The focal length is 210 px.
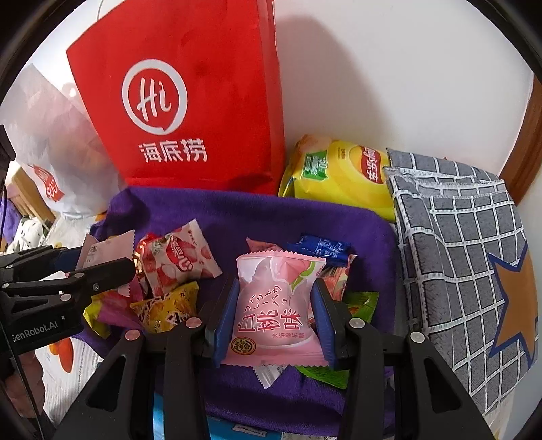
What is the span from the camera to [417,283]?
13.7 centimetres

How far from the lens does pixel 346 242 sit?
0.191 meters

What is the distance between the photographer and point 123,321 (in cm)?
14.9

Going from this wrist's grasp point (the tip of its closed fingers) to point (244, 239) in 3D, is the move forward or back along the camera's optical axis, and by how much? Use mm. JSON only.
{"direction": "forward", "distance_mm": 91}

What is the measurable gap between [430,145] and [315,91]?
7.79 inches

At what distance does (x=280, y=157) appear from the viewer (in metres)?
0.229

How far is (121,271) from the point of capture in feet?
0.370

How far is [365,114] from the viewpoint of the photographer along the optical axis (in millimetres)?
233

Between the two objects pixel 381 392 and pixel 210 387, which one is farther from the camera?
pixel 210 387

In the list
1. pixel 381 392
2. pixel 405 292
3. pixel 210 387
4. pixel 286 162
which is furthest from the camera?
pixel 286 162

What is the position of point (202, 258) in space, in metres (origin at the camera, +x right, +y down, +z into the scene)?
(-0.073, 0.028, 0.199)

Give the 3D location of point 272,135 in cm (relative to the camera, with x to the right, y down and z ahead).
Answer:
(-0.2, -8.7, 17.6)

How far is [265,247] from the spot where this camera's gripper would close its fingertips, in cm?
5.1

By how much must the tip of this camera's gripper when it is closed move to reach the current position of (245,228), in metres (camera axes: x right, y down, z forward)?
(-0.033, -0.039, 0.097)

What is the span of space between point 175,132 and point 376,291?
23.4 centimetres

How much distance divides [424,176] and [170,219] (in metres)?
0.324

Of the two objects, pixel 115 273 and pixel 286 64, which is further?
pixel 286 64

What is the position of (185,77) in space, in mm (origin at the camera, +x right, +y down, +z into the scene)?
(-73, -125, 124)

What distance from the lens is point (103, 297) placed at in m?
0.137

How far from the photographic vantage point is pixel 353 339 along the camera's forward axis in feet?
0.223

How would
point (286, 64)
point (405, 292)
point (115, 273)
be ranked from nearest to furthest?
point (115, 273), point (405, 292), point (286, 64)

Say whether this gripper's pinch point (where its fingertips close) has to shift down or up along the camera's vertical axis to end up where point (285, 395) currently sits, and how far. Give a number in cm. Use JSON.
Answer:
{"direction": "down", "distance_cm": 9.5}

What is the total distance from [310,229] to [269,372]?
14.7 cm

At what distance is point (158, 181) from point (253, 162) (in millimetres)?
138

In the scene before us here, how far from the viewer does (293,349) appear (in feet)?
0.267

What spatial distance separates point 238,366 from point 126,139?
0.266 metres

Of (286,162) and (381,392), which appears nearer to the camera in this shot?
(381,392)
